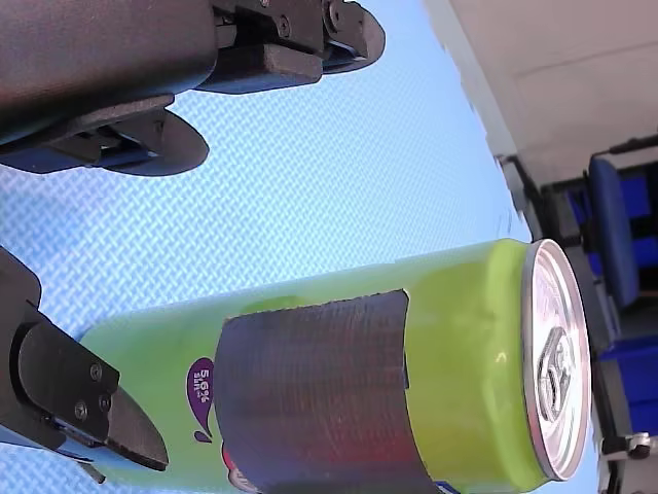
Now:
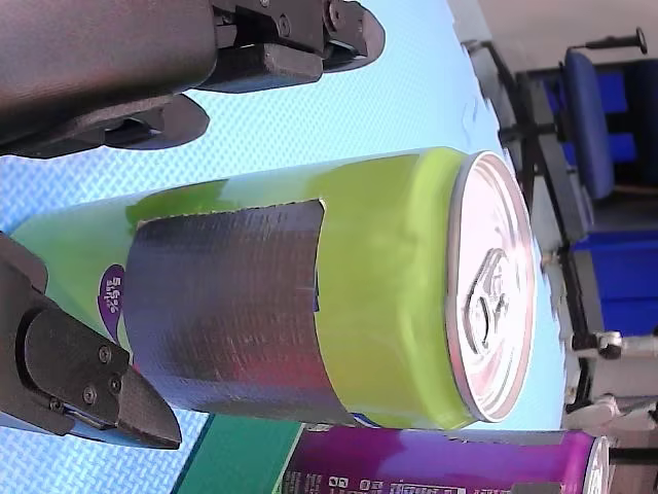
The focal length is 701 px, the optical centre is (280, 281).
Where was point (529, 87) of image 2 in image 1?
[555, 201]
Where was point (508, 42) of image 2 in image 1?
[533, 155]
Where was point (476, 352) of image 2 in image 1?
[547, 418]
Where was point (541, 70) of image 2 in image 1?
[566, 181]
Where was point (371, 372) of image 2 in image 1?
[456, 440]
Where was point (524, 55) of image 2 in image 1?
[549, 166]
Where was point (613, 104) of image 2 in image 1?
[636, 208]
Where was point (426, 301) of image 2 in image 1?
[505, 370]
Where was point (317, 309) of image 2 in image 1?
[407, 386]
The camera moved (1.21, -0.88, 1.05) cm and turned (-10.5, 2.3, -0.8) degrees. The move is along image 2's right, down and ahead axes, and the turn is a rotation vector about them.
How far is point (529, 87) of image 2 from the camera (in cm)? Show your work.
Match in image 1: (555, 201)
Lens distortion: too large to triangulate
Estimated depth ≈ 214.6 cm
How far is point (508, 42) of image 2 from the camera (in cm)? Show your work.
Match in image 1: (533, 155)
Lens distortion: too large to triangulate
Estimated depth ≈ 213.6 cm
